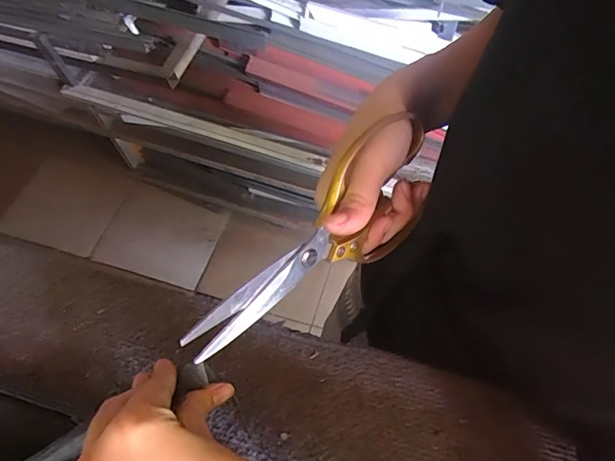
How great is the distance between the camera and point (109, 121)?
1.309 m

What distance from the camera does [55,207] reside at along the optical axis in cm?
155.2

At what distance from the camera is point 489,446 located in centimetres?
29.3

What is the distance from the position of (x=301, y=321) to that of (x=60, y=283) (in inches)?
41.73

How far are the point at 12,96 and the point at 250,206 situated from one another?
0.776 m

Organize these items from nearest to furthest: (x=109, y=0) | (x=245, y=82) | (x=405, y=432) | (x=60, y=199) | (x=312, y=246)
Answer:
1. (x=312, y=246)
2. (x=405, y=432)
3. (x=109, y=0)
4. (x=245, y=82)
5. (x=60, y=199)

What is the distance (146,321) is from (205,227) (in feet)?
4.191

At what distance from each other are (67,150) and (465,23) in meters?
1.379

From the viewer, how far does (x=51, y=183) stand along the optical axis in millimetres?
1551

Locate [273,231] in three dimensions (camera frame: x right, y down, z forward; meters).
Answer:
(-0.115, 0.002, 1.495)

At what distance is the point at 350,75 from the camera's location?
3.281 ft

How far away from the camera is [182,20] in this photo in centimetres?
97.4

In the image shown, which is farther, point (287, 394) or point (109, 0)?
point (109, 0)

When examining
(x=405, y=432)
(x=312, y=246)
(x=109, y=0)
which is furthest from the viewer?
(x=109, y=0)

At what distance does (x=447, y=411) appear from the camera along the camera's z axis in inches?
12.05

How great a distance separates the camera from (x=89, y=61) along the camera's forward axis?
929 mm

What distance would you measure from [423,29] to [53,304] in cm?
102.5

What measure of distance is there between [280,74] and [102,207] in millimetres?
931

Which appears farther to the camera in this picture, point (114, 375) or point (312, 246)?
point (114, 375)

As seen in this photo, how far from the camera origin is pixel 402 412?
308 mm

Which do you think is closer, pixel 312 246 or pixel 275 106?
pixel 312 246

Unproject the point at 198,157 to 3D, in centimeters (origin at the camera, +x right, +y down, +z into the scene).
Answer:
(-31.8, -21.3, 129.3)

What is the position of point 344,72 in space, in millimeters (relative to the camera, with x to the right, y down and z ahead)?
(88, -365, 1001)
